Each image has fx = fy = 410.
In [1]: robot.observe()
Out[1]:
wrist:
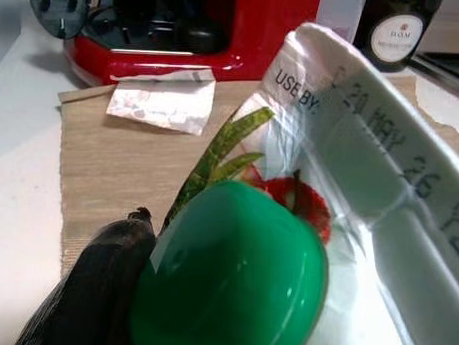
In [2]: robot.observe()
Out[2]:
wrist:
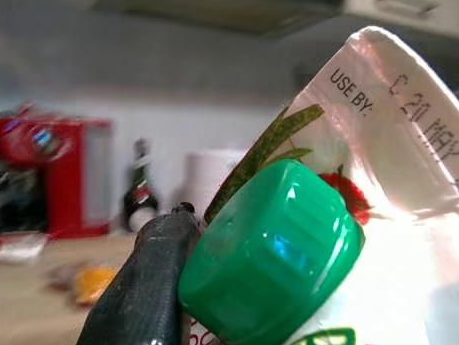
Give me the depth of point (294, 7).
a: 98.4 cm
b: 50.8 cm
a
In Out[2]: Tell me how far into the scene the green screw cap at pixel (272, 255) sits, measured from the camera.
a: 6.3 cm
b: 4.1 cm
a
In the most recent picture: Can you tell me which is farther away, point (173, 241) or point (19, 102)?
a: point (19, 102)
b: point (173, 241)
a
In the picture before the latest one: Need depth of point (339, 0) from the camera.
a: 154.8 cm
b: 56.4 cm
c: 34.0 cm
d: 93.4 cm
c
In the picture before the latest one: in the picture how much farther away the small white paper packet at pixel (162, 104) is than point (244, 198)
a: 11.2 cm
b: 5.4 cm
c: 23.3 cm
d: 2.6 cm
c
